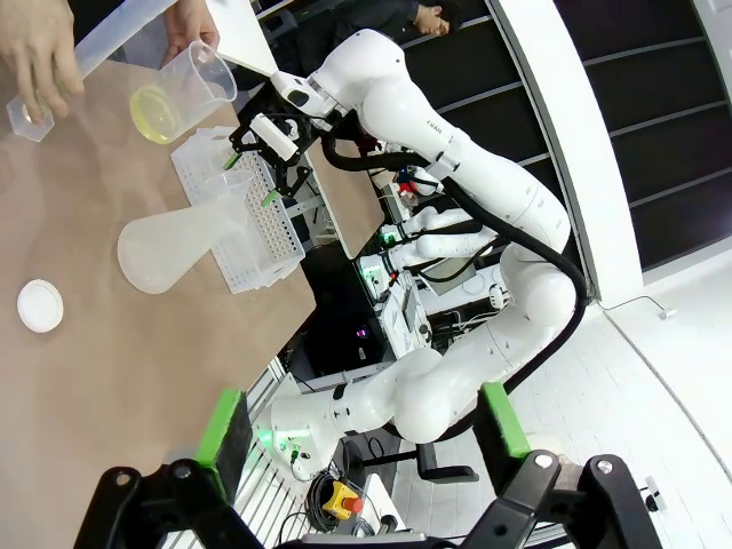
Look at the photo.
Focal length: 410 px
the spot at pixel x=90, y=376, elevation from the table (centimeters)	0.0
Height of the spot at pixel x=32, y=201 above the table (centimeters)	0.0
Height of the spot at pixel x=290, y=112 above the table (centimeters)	22.8
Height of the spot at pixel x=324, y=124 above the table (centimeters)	26.1
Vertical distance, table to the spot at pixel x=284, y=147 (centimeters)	21.3
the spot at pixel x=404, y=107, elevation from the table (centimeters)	38.4
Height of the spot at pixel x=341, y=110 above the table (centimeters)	29.3
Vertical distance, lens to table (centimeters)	39.8
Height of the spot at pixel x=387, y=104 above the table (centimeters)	36.4
